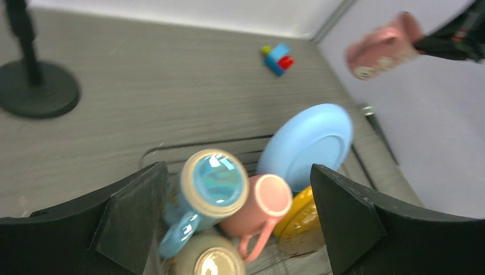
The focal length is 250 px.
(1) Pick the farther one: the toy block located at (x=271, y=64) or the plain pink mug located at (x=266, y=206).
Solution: The toy block
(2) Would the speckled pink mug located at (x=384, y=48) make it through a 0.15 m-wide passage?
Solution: Yes
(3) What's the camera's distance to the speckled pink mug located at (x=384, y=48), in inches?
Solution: Approximately 17.9 in
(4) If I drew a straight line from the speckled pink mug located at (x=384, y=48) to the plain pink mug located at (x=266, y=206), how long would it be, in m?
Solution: Approximately 0.371 m
